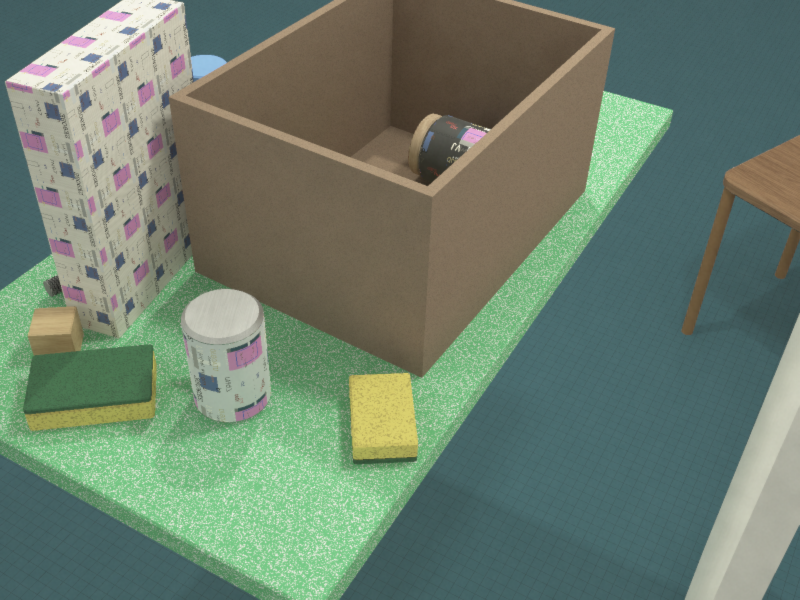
how about the box at x=109, y=158, is it farther than 0.5 meters from the camera

yes

How do the surface at x=720, y=353 and the can at x=227, y=354 compare, which is closer to the camera?

the can at x=227, y=354

What distance is the sponge at x=382, y=419 from the camera at? Round it.

0.9 meters

Which is the more distant of the surface at x=188, y=13 and the surface at x=386, y=115?

the surface at x=188, y=13

What's the camera's distance to the cube at x=55, y=330? Round it.

0.9 meters

